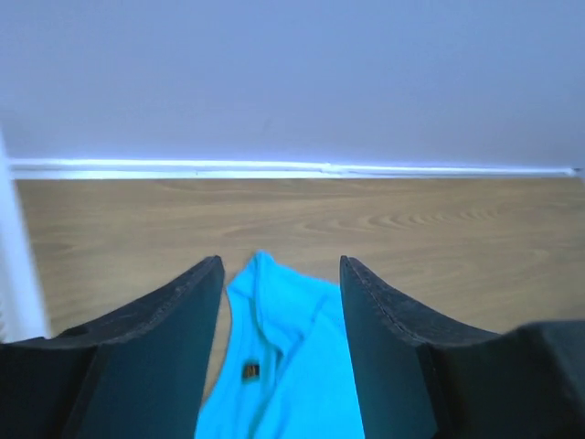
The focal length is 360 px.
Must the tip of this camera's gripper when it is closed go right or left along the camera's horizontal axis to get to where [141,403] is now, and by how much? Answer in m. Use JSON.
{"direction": "left", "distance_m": 0.025}

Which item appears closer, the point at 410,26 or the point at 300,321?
the point at 410,26

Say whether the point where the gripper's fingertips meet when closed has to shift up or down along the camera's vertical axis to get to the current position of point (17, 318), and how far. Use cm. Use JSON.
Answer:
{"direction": "down", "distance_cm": 4.3}

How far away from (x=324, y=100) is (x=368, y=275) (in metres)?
0.270

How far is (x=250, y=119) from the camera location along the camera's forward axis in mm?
356

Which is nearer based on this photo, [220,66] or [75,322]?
[220,66]

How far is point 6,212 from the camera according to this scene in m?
0.245

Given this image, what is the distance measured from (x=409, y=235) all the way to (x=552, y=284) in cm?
25.8

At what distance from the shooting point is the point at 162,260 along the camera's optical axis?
1.181 feet

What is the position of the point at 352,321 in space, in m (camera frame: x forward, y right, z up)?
(0.119, 0.019, -0.032)

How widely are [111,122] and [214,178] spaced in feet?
0.402

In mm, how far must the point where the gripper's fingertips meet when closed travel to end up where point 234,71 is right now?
204

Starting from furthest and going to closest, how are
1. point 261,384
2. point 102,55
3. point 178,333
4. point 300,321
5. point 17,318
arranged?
point 300,321 → point 261,384 → point 102,55 → point 17,318 → point 178,333

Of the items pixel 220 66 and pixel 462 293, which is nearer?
pixel 220 66

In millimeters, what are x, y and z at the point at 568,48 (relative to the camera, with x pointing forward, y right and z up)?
(340, 262, 168)

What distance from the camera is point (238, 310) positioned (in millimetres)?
365

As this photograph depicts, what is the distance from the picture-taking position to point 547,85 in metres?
0.394

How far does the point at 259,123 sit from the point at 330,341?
0.240m

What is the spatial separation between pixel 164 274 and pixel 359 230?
0.237 meters

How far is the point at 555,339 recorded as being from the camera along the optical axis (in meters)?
0.033

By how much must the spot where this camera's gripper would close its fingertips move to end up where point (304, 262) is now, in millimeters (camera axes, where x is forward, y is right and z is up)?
(263, 17, -27)

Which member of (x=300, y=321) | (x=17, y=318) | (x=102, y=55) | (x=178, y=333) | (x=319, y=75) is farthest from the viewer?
(x=300, y=321)

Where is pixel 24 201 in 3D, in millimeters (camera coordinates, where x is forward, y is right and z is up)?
(336, -257, 22)

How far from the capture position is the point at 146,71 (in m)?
0.275

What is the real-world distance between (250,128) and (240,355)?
0.229 metres

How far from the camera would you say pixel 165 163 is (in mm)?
395

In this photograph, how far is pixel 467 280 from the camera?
485 mm
